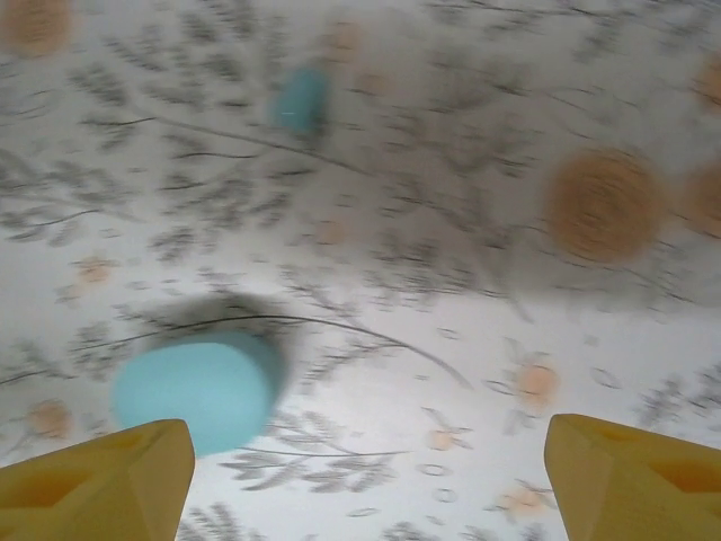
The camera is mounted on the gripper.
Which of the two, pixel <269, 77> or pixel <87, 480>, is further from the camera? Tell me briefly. That would be pixel <269, 77>.
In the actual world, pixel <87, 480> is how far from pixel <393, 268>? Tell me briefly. Close to 11.4 centimetres.
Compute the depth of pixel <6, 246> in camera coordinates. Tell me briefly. 17.9 centimetres or so.
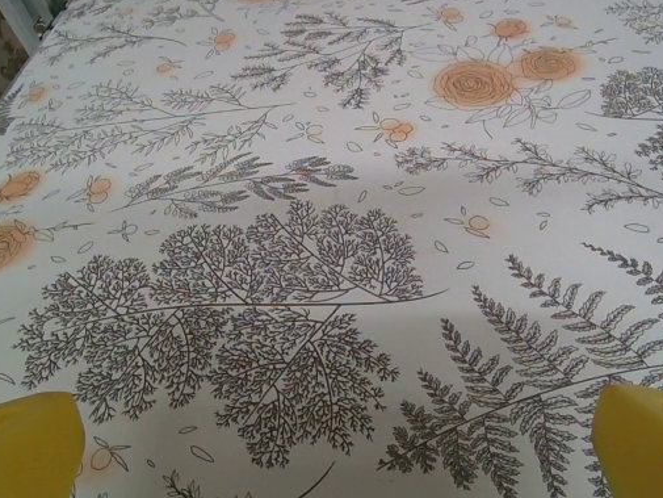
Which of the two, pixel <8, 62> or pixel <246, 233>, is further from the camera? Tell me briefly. That would be pixel <8, 62>.
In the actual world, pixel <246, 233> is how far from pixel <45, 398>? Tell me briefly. Close to 13.4 centimetres.
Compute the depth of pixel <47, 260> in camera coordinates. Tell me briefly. 22.0 centimetres or so.
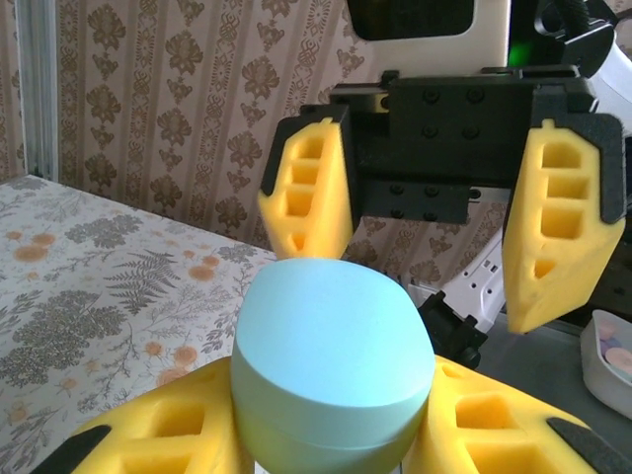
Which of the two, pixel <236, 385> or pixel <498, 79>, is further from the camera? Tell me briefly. That would be pixel <498, 79>.
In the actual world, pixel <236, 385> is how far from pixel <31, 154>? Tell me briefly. Close to 90.8 centimetres.
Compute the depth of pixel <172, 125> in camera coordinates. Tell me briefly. 73.0 centimetres or so.
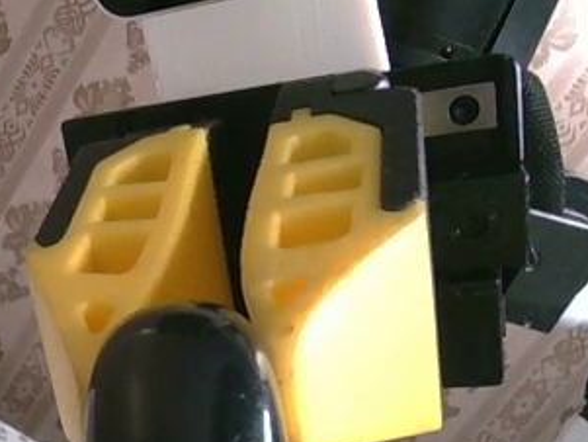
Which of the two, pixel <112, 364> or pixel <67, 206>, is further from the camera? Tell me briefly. That would be pixel <67, 206>.
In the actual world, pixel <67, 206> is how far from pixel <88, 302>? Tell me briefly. Close to 3.1 centimetres.
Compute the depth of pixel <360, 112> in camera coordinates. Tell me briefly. 13.7 centimetres or so.
